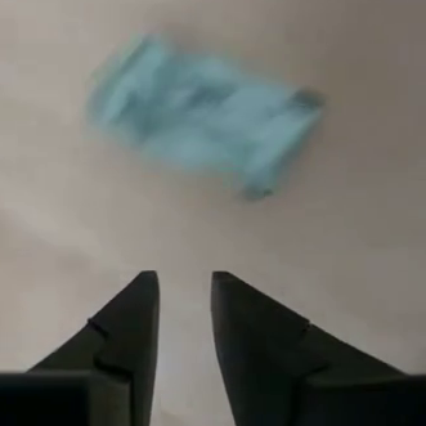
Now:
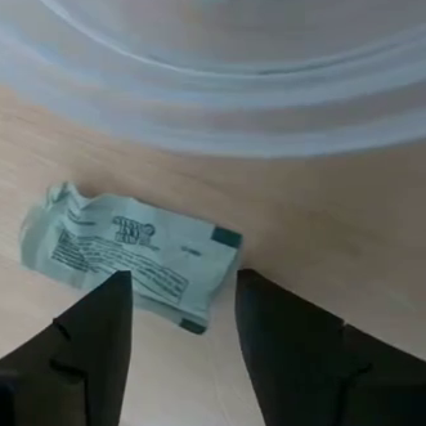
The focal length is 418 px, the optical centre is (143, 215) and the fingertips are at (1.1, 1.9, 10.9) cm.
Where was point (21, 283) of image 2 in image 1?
[81, 147]
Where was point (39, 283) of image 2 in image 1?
[99, 146]
